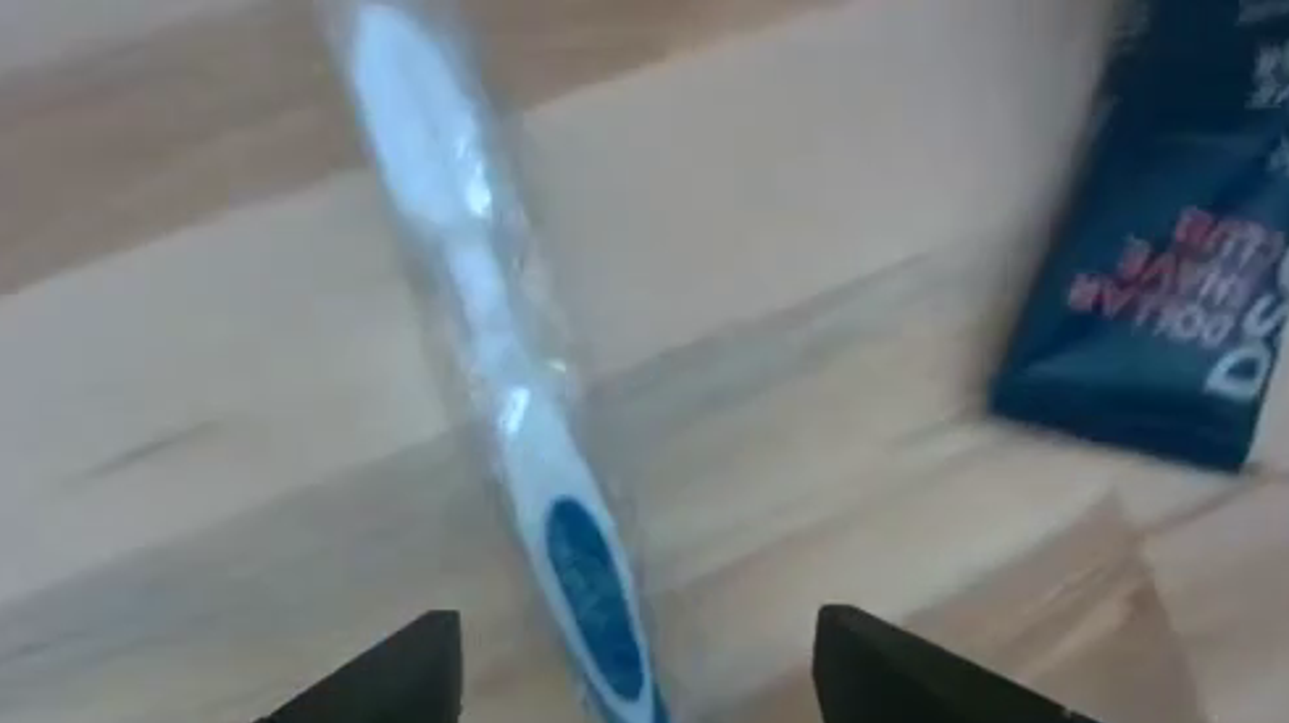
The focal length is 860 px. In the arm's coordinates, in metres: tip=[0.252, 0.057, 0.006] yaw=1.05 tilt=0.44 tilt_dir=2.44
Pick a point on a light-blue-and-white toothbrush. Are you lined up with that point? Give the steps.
Light-blue-and-white toothbrush: pixel (564, 513)
Spot straight below the gripper: (625, 614)
Offset right in the picture ≈ -0.010 m
Offset up in the picture ≈ 0.016 m
Picture right, in the arm's axes = (cos(yaw), sin(yaw)) = (cos(1.05), sin(1.05)) = (0.498, 0.867)
Picture up, in the arm's axes = (-sin(yaw), cos(yaw)) = (-0.867, 0.498)
Move = offset right · picture right + offset up · picture up = -0.010 · (0.498, 0.867) + 0.016 · (-0.867, 0.498) = (-0.019, -0.001) m
Goal = tip + move = (0.252, 0.057) + (-0.019, -0.001) = (0.233, 0.056) m
Distance to move = √((-0.019)² + (-0.001)²) = 0.019 m
Lined up (within 0.02 m)? 0.019 < 0.02, so yes
